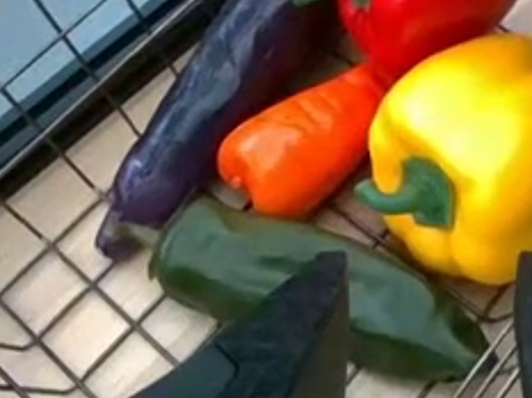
(1) Sweeping sideways from the photo's centre, which direction gets you to the edge without ever passing the yellow pepper at pixel (492, 140), left or right?
Solution: left
(2) Would pulling the yellow pepper at pixel (492, 140) toward the carrot mean dragging it to the right in the image?
Solution: no
